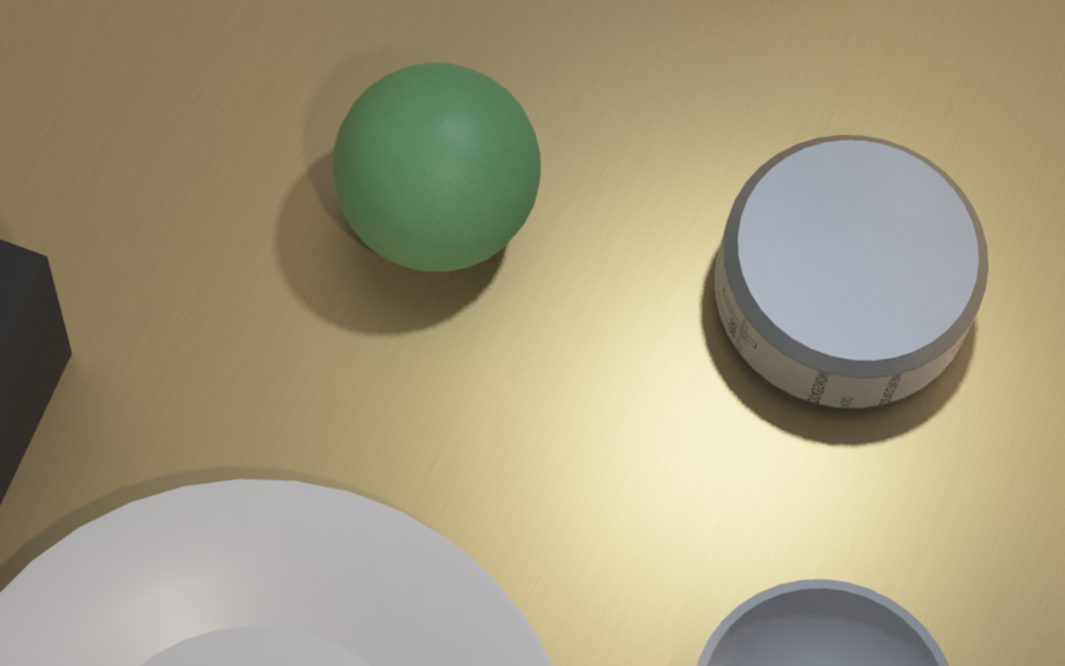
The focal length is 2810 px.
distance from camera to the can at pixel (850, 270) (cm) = 88.8
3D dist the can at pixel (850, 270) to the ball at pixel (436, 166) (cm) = 13.6
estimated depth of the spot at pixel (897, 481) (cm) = 89.9
